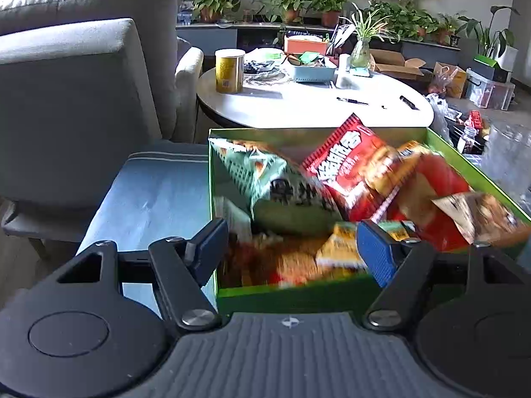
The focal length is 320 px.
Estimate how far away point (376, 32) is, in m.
1.198
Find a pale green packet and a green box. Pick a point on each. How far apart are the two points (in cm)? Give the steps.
Pale green packet: pixel (286, 202), depth: about 22.9 cm
Green box: pixel (353, 294), depth: about 18.4 cm
Gap in the image plane: about 6.8 cm
Depth gap = 22.9 - 18.4 = 4.5 cm
Total distance = sqrt(gap in the image plane^2 + depth gap^2) = sqrt(6.8^2 + 4.5^2) = 8.2 cm
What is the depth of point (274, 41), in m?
2.237
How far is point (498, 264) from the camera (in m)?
0.074
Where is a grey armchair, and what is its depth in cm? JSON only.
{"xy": [64, 77], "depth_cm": 35.3}
